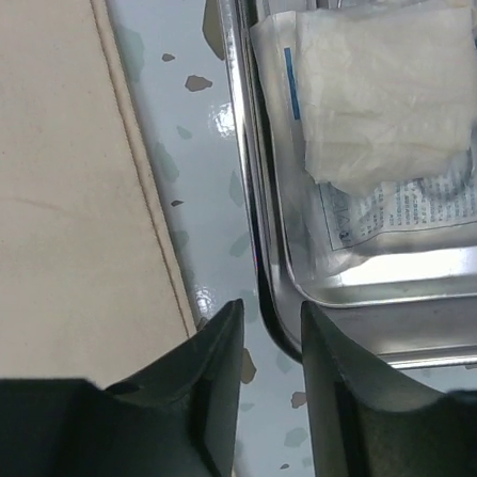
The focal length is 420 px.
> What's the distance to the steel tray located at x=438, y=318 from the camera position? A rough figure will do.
19 cm
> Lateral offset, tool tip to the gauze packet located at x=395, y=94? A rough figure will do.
4 cm to the right
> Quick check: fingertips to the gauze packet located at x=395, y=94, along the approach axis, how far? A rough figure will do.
6 cm
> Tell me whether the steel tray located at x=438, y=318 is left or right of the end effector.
right
